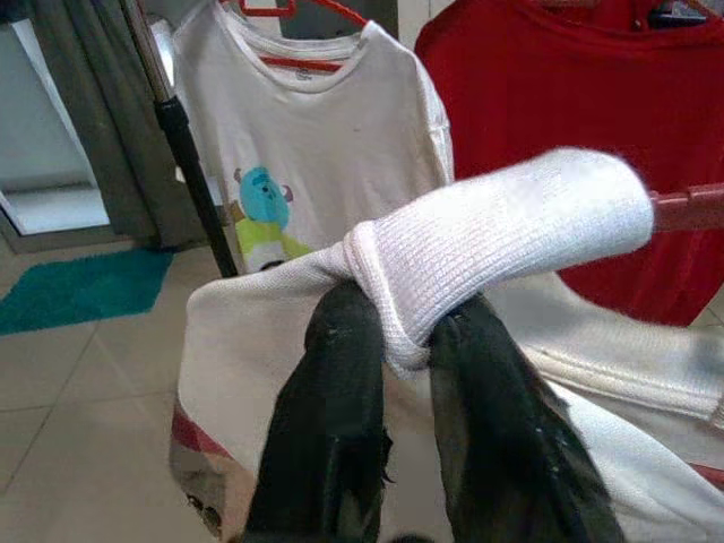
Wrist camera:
1. Give a pixel on a white shirt, and its distance along the optical axis in inches.
[497, 250], 3.1 inches
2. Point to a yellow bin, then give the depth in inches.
I can't answer that: there isn't a yellow bin in the photo.
